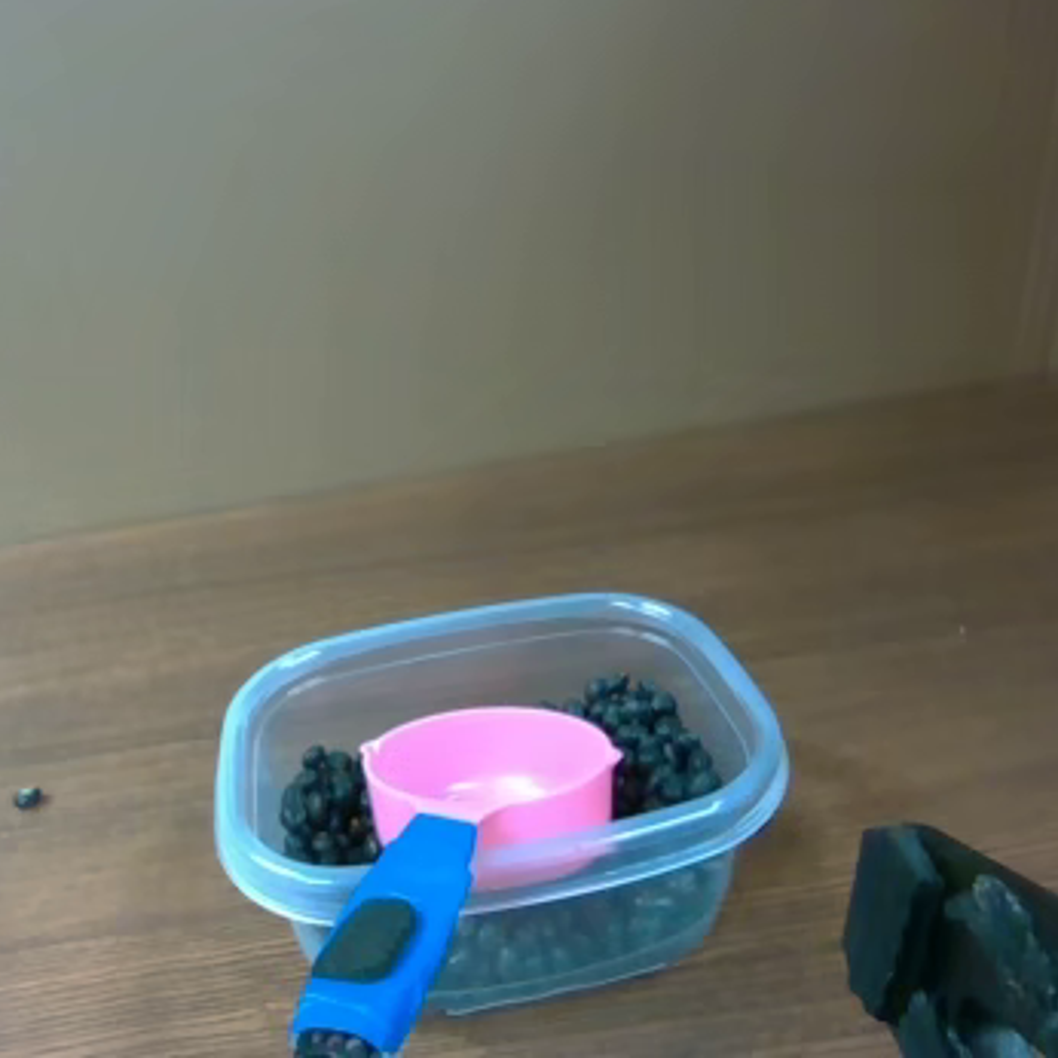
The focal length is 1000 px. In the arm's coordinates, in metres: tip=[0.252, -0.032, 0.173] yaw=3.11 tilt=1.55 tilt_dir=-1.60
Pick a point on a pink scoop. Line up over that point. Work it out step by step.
Pink scoop: pixel (503, 769)
Where the gripper would land: below the picture
Offset right in the picture ≈ 0.014 m
Offset up in the picture ≈ 0.170 m
Picture right, in the arm's axes = (cos(yaw), sin(yaw)) = (cos(3.11), sin(3.11)) = (-1.000, 0.032)
Picture up, in the arm's axes = (-sin(yaw), cos(yaw)) = (-0.032, -1.000)
Move = offset right * picture right + offset up * picture up = 0.014 * (-1.000, 0.032) + 0.170 * (-0.032, -1.000) = (-0.019, -0.170) m
New position = tip + move = (0.252, -0.032) + (-0.019, -0.170) = (0.233, -0.202) m
Length of the move = sqrt((-0.019)^2 + (-0.170)^2) = 0.171 m
Lined up to begin with (within 0.02 m)? 0.171 >= 0.02, so no
